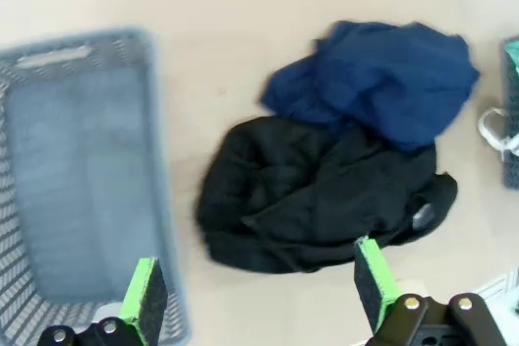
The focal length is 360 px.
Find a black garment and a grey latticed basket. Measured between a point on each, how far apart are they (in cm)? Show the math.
Black garment: at (291, 194), depth ≈ 39.5 cm
Grey latticed basket: at (62, 177), depth ≈ 38.3 cm
Offset across the image ≈ 27.7 cm
Depth offset = 39.5 - 38.3 = 1.2 cm
Distance = sqrt(offset across the image^2 + depth offset^2) = sqrt(27.7^2 + 1.2^2) = 27.7 cm
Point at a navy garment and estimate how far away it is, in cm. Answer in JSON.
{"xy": [398, 81], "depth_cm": 36.5}
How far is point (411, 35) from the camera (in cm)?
39.7
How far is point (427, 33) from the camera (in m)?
0.417
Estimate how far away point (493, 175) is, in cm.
53.9
